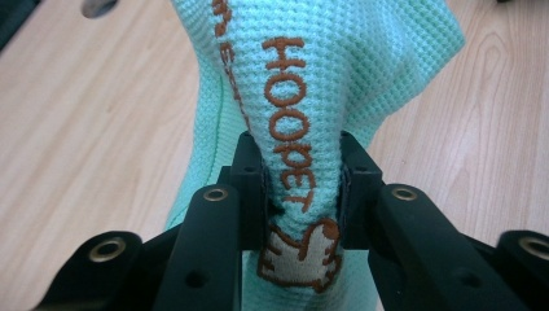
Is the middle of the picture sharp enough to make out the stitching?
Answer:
Yes, the stitching in the middle is reasonably clear.
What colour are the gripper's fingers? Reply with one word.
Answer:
Black
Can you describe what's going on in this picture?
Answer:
A gripper with two black fingers is at a turquoise waffle-textured cloth with brown embroidered lettering and a stitched animal-like figure. The cloth is bunched up above a light wood-grain surface.
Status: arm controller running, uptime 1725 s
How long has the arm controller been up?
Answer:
The arm controller has been up for 1725 seconds.
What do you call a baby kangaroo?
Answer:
A joey
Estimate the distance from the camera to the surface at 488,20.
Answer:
228 mm from the camera.
